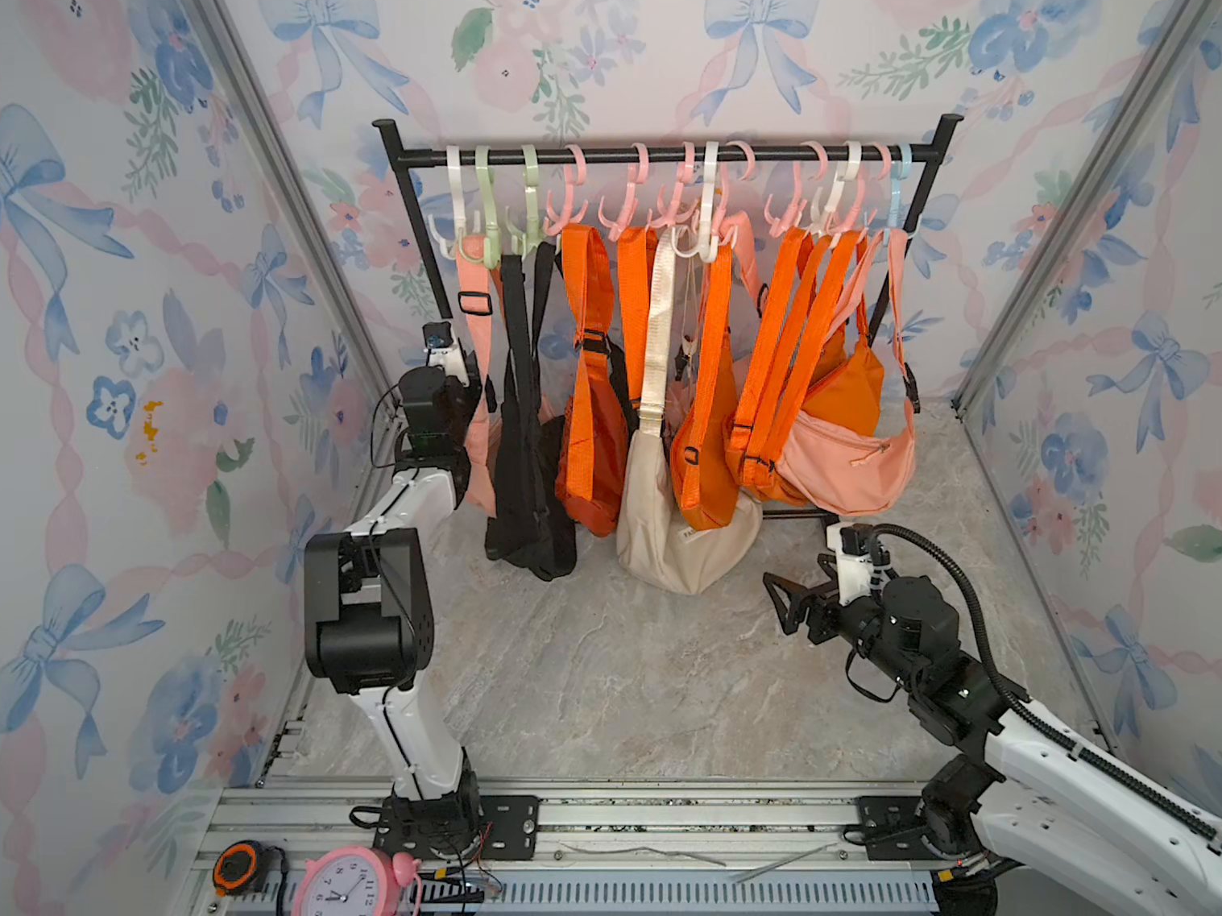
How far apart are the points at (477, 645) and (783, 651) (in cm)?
46.4
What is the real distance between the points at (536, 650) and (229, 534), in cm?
43.9
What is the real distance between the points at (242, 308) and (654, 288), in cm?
57.2
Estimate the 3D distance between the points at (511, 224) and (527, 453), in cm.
34.9
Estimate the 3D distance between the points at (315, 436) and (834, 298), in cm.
84.7
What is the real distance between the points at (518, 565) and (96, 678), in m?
0.44
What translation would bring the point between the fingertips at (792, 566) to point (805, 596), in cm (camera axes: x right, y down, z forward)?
-1.1, 1.7, -10.2
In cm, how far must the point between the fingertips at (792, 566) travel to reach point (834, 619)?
10.5
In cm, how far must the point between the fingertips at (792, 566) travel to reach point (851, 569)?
10.8
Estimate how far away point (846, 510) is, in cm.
93.8
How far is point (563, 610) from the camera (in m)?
0.95
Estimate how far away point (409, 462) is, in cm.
73.6
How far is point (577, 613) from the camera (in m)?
0.95
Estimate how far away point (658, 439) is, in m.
0.85
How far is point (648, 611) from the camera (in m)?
0.95
